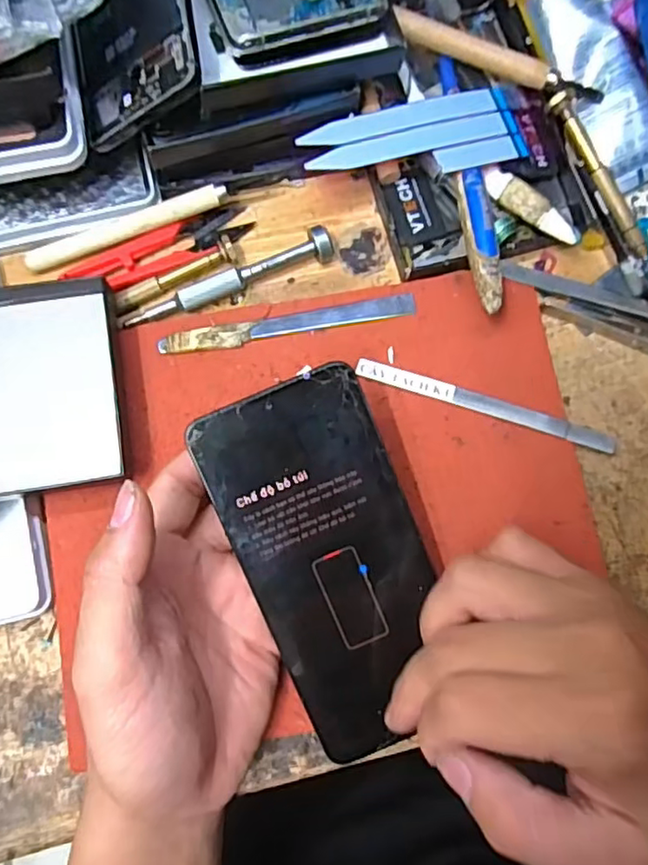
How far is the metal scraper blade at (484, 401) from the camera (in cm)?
30.5
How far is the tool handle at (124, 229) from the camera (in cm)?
31.3
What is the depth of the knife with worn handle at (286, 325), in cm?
31.0
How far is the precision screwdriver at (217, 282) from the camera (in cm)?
31.2
